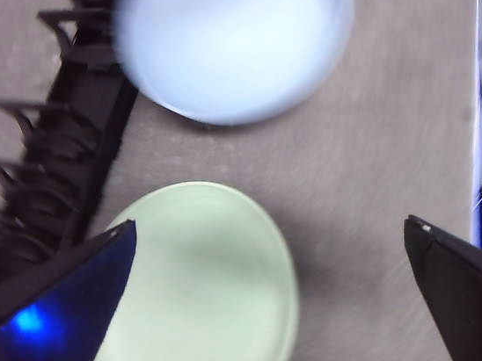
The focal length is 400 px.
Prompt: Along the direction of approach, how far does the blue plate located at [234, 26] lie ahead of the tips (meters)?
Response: 0.341m

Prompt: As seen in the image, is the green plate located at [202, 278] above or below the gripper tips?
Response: below

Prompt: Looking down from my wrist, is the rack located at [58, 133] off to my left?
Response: yes

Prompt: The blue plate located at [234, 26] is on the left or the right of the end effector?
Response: left

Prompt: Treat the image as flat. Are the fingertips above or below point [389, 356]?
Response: above

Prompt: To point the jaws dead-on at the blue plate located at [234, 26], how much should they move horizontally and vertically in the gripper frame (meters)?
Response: 0.040m to the left and 0.046m up

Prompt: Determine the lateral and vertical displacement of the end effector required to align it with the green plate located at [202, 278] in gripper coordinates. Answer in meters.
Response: 0.061m to the left and 0.160m down

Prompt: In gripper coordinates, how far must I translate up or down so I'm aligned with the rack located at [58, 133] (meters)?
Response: 0.065m down

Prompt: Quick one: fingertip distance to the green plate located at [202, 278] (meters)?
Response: 0.248m

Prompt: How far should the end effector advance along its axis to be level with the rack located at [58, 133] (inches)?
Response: 12.1in

